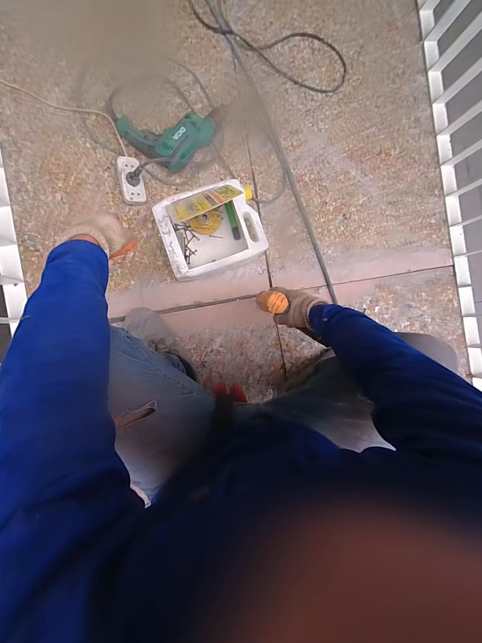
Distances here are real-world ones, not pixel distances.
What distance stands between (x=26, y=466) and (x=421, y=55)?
4.334 ft

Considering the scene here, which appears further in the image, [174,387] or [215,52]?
[215,52]

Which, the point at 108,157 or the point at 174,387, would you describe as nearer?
the point at 174,387

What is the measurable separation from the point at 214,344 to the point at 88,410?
1.715 ft

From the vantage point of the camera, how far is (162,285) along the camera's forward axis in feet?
2.48

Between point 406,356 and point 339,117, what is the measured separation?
810mm

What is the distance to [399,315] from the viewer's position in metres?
0.85

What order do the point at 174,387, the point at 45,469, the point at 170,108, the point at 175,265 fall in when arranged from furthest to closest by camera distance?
the point at 170,108 > the point at 175,265 > the point at 174,387 > the point at 45,469

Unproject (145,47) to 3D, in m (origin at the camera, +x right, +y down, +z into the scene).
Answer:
(-0.259, -0.743, 0.747)

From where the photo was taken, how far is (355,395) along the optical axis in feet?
1.49

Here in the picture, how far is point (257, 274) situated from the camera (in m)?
0.79

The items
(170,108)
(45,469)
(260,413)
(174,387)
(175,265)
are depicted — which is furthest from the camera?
(170,108)

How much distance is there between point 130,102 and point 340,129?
59.7 cm

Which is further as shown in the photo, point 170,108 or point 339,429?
point 170,108

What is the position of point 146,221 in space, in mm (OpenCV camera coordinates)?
(-258, -272, 749)

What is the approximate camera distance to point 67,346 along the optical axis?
0.916 feet

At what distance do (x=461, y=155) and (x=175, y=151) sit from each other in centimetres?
82.2

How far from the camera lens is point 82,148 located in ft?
2.37

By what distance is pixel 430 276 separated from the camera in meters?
0.86

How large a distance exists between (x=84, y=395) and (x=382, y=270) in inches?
33.58

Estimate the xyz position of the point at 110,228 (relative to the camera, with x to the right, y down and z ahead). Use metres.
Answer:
(-0.192, -0.137, 0.404)

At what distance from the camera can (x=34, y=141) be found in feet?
2.32

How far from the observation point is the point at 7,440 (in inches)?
8.83
